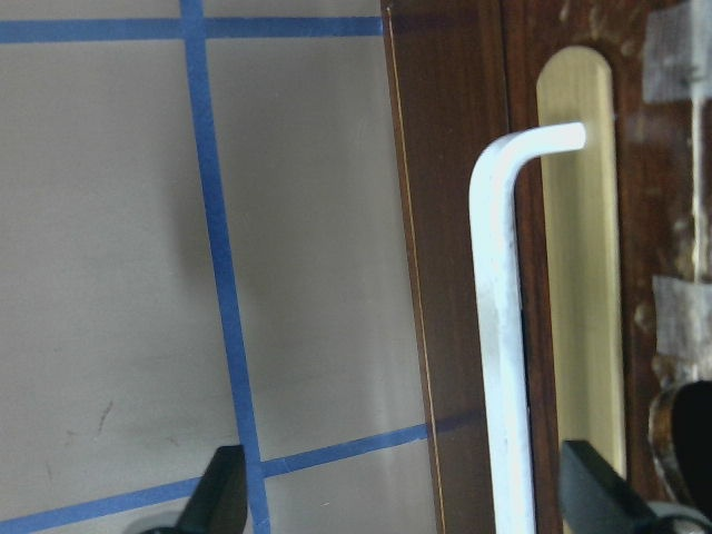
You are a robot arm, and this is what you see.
[request] In a selfie-style mirrored version of this photo, is the long round-ended brass plate at (579, 278) on the left side?
[reply] yes
[request] Should a centred tool travel towards or away from the left side of the frame to grab the drawer at (635, 189)?
[reply] away from
